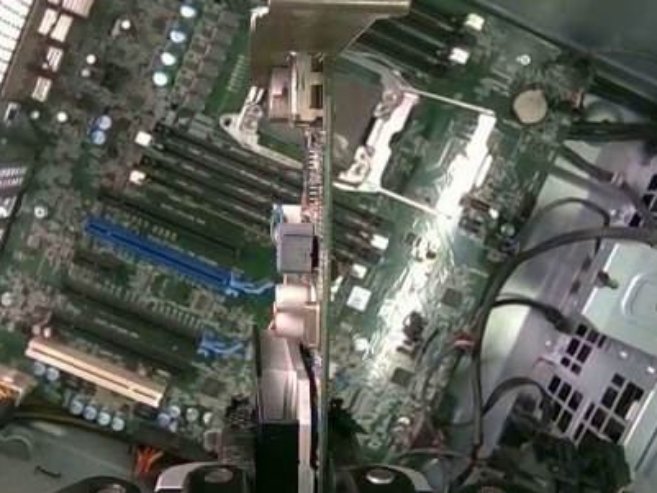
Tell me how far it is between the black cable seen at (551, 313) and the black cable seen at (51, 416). 31.7 centimetres
